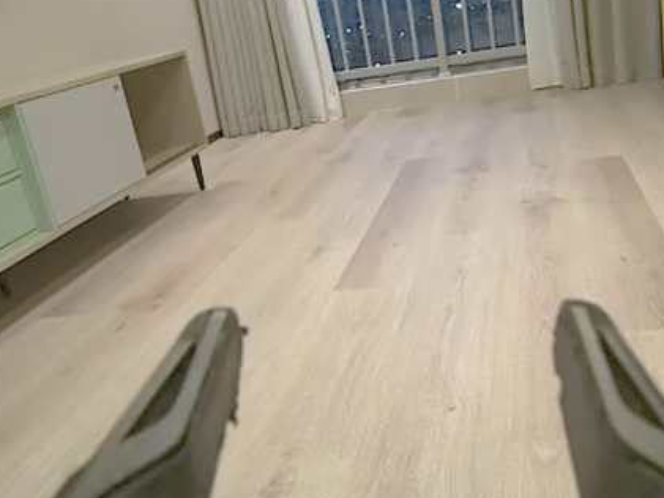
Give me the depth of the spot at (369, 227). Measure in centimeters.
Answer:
208.9cm
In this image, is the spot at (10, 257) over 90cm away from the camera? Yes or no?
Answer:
yes
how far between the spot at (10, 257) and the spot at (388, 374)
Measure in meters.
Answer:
0.980m
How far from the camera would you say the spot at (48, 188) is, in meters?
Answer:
1.933m
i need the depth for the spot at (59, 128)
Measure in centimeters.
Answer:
198.5cm
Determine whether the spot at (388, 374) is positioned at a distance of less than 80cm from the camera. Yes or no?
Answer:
no
